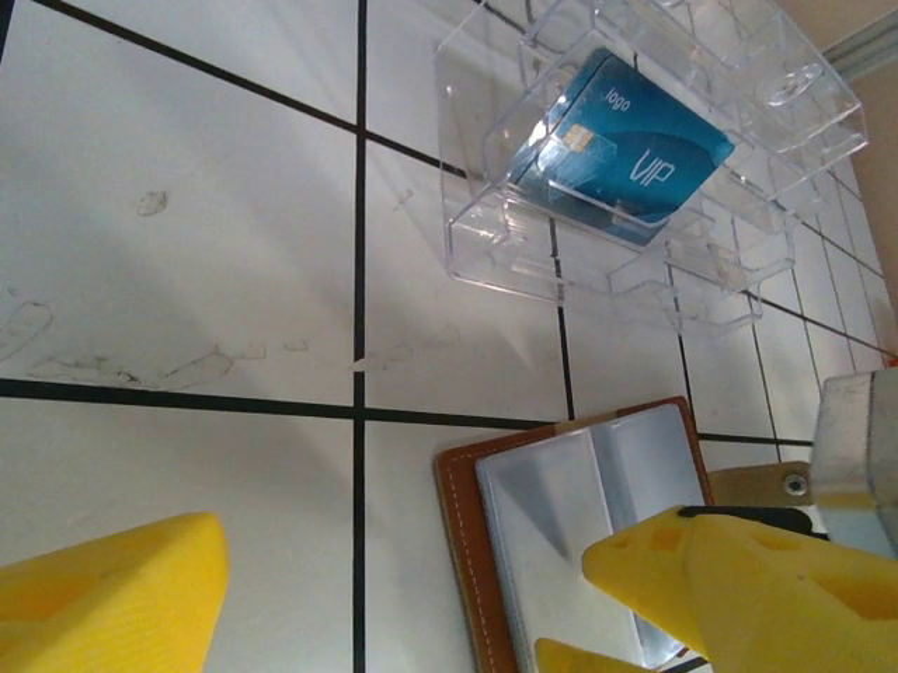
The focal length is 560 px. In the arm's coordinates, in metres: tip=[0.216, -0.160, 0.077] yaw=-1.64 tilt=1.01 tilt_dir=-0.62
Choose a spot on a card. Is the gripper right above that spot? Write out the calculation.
Card: pixel (632, 147)
Where the gripper would land: (281, 538)
Offset right in the picture ≈ 0.091 m
Offset up in the picture ≈ 0.133 m
Picture right, in the arm's axes = (cos(yaw), sin(yaw)) = (cos(-1.64), sin(-1.64)) = (-0.069, -0.998)
Picture up, in the arm's axes = (-sin(yaw), cos(yaw)) = (0.998, -0.069)
Move = offset right * picture right + offset up * picture up = 0.091 * (-0.069, -0.998) + 0.133 * (0.998, -0.069) = (0.126, -0.100) m
Target = tip + move = (0.216, -0.160) + (0.126, -0.100) = (0.342, -0.260) m
Distance to move = sqrt(0.126^2 + (-0.100)^2) = 0.161 m
Lined up (within 0.02 m)? 0.161 >= 0.02, so no
